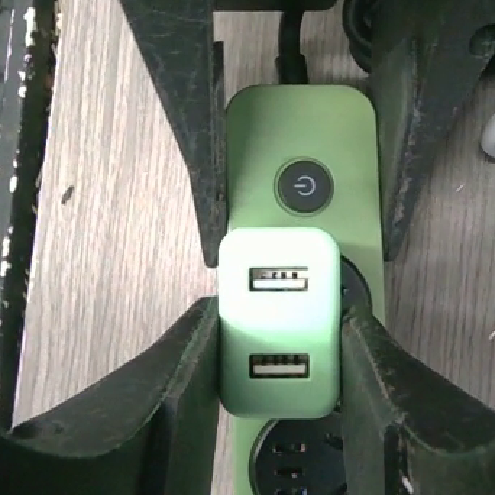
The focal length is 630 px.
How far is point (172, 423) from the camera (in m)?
0.09
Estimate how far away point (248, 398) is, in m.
0.13
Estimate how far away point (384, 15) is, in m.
0.18
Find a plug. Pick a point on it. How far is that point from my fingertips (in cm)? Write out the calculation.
Where the fingertips would meet: pixel (277, 315), depth: about 14.9 cm
Plug: pixel (278, 264), depth: about 13.1 cm
Forward = object depth - fingertip depth = 13.1 - 14.9 = -1.8 cm
Right of the fingertips: about 0.1 cm
Down from the fingertips: about -1.3 cm
Total distance = sqrt(forward^2 + right^2 + down^2) = sqrt((-1.8)^2 + 0.1^2 + (-1.3)^2) = 2.2 cm
